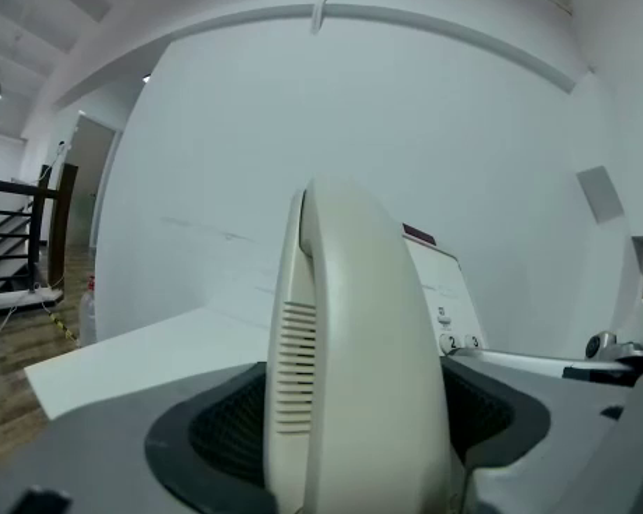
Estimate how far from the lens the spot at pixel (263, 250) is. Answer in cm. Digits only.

70.7

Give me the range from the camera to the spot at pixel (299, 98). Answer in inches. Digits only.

27.0

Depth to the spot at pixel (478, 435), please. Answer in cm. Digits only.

5.6

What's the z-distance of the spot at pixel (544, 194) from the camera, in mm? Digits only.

509

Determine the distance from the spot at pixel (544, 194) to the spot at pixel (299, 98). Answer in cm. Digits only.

98.6

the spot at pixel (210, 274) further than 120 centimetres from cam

no

